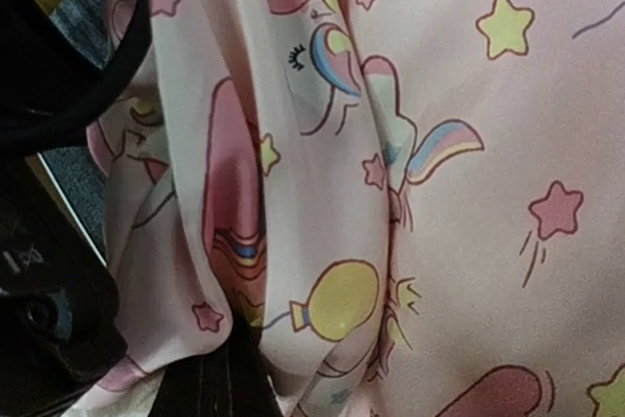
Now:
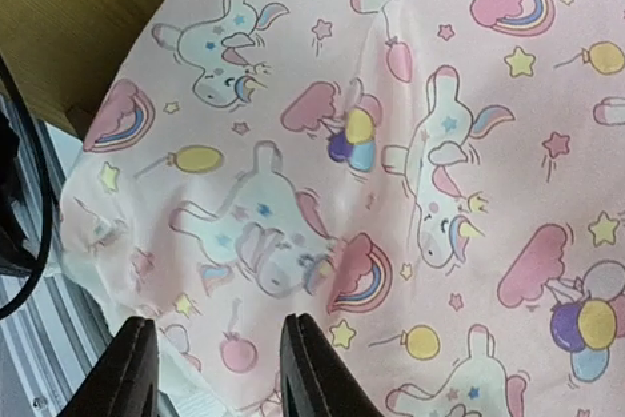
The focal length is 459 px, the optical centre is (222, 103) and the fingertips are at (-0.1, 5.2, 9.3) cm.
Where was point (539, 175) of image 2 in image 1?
[512, 269]
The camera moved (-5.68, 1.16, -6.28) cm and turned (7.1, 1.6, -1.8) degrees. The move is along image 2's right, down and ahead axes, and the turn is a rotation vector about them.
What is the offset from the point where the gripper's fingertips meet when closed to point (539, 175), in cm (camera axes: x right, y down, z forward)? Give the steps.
Same point in image 1: (512, 269)
Lens distortion: noticeable, but triangulation still works here
With the camera's turn undone = (512, 269) rotated by (-7.1, -1.6, 1.8) degrees = (503, 342)
Shift in y = 342 - 175 = 167 px
Pixels from centre = 342 - 103 = 239 px
Depth = (focal length * move down - pixels from centre * move ahead) / shift = (459 * 1.16 - 239 * (-6.28)) / 167 = (532.44 - (-1500.92)) / 167 = 2033.36 / 167 = 12.2 cm
Right of the camera ~ 10.2 cm
Down from the camera ~ 2.3 cm
Offset = (right, down, depth) - fingertips = (10.2, 2.3, 12.2) - (-0.1, 5.2, 9.3) = (10.3, -2.9, 2.9) cm
Between the fingers? no
